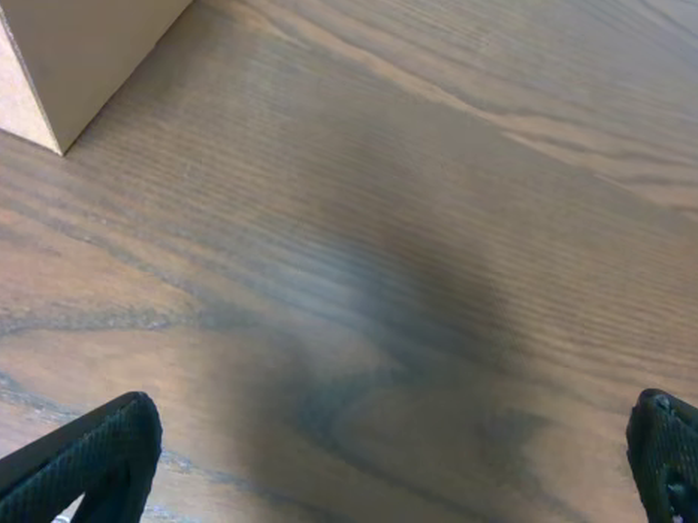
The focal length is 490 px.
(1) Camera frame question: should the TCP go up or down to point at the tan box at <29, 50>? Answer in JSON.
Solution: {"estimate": "up"}
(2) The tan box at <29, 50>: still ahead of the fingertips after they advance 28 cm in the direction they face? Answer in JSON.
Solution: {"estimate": false}
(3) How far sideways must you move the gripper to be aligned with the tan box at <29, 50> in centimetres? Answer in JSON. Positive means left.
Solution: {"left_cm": 13.4}
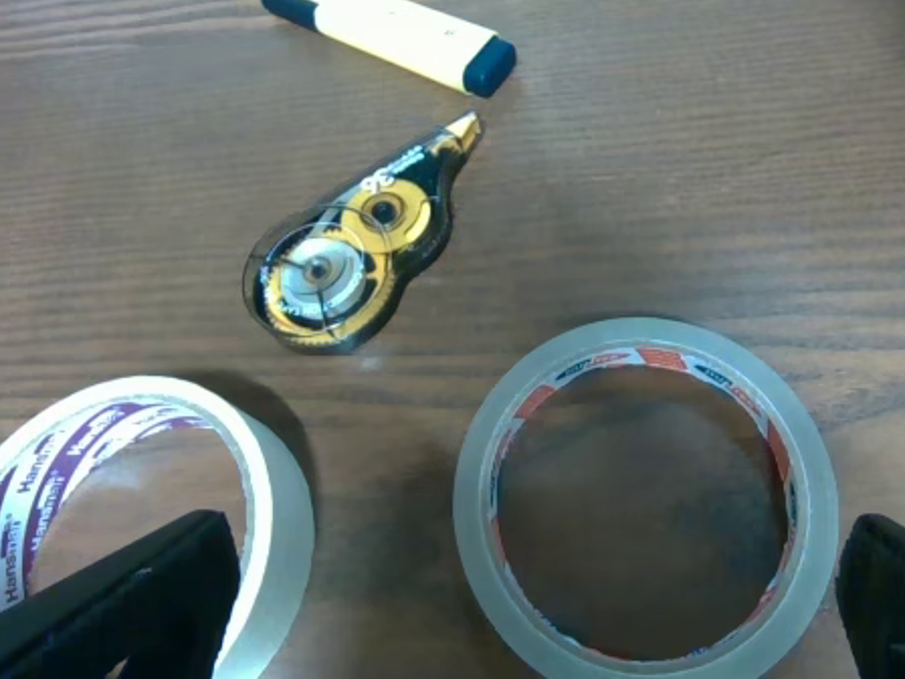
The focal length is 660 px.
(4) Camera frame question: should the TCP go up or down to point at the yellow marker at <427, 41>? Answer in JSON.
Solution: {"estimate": "up"}
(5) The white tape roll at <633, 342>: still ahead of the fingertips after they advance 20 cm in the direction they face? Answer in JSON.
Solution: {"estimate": false}
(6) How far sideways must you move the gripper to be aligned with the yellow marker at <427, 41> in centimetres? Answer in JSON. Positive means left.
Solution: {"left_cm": 3.9}
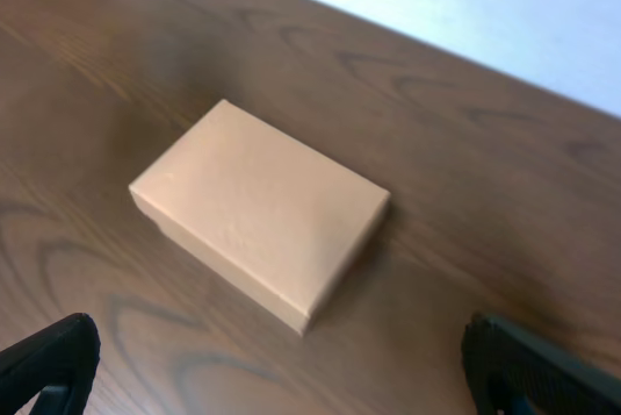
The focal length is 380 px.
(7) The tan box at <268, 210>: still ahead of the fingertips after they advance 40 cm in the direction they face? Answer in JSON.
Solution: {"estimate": false}
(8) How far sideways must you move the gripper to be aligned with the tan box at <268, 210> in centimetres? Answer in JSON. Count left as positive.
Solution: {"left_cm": 0.8}
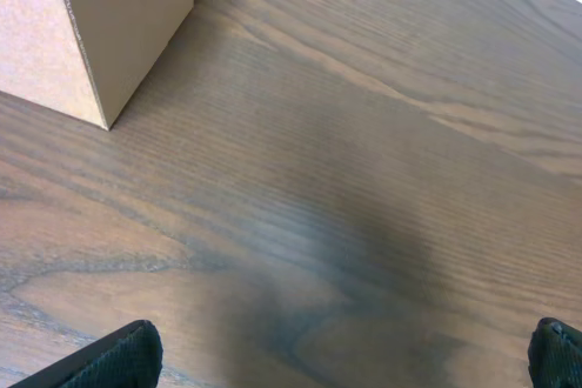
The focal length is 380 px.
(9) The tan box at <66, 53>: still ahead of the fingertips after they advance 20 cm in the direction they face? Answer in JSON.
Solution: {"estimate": false}
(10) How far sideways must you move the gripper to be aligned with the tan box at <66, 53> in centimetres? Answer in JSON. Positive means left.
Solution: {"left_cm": 13.4}
